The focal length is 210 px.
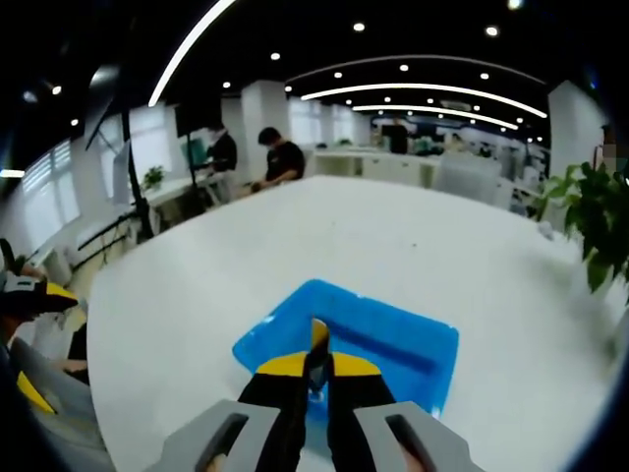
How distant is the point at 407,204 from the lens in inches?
24.61

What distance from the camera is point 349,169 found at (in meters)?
3.568

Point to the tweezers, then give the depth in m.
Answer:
(316, 339), 0.090 m

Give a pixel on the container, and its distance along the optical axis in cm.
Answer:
(393,339), 19.1 cm

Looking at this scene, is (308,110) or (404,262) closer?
(404,262)

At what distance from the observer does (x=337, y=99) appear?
460.6 cm

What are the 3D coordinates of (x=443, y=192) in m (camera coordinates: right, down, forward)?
(0.811, -0.368, 1.127)

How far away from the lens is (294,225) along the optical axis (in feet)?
1.695

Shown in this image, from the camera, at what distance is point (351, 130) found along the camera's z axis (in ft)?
17.098

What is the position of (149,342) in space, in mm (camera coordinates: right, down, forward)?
(-236, 132, 201)

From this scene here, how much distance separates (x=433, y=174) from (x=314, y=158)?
1.803 m

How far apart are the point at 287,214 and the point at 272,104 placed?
3481mm

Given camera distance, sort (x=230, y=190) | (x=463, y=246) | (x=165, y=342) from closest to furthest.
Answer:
(x=165, y=342) < (x=463, y=246) < (x=230, y=190)

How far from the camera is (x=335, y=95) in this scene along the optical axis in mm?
4508

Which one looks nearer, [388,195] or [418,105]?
[388,195]

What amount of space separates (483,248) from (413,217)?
21.2 cm

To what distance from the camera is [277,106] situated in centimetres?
305.5

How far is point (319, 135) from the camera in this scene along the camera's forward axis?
486.8 centimetres

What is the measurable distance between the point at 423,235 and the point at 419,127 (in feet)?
16.390
